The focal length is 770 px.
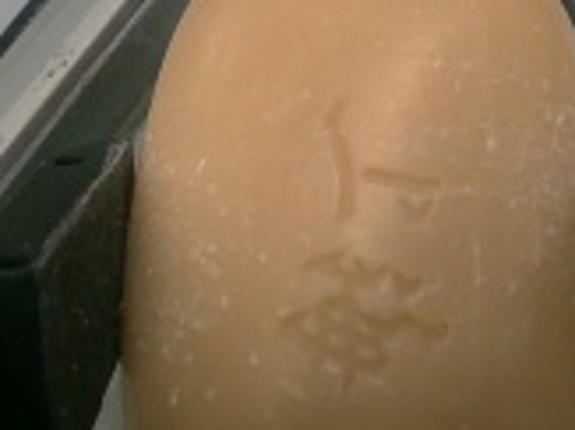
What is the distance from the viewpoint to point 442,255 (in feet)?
0.25

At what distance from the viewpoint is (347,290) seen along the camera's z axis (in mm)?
76

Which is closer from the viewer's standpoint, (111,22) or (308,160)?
(308,160)

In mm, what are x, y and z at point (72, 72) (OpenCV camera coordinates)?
(-30, -20, 106)

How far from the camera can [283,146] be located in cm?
8.0

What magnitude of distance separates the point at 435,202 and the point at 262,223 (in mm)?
18

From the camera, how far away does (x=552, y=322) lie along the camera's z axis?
3.18 inches

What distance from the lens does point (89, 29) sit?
0.348 feet

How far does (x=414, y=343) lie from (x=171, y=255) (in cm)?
2.8

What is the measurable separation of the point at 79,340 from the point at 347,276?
0.03 meters

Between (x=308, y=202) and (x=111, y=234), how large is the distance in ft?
0.08

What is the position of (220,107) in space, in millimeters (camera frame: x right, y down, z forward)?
(-7, -12, 85)

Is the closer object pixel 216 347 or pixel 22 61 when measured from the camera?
pixel 216 347

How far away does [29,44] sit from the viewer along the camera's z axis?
11.1 cm

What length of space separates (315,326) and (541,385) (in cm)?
2.5

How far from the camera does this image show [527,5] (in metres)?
0.09

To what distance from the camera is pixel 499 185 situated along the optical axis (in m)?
0.08

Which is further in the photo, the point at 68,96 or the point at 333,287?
the point at 68,96

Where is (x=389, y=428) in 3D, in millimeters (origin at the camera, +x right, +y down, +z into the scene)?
(10, 21, 75)

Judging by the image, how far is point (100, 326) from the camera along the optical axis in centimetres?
8.6
